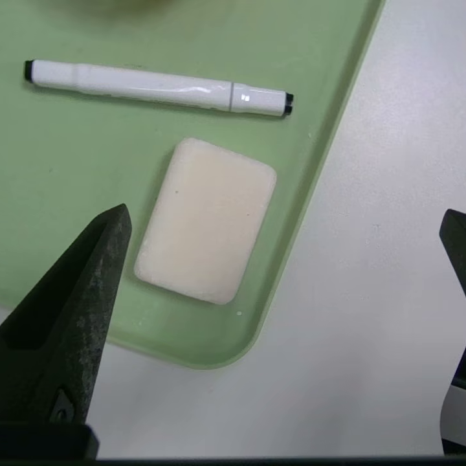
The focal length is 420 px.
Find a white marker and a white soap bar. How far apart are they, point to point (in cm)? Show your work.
White marker: pixel (226, 96), depth ≈ 24.1 cm
White soap bar: pixel (217, 186), depth ≈ 23.2 cm
Gap across the image ≈ 5.4 cm
Depth gap = 24.1 - 23.2 = 0.9 cm
Distance = √(gap across the image² + depth gap²) = √(5.4² + 0.9²) = 5.5 cm
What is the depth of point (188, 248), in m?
0.232
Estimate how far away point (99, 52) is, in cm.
24.7
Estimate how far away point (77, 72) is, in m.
0.233
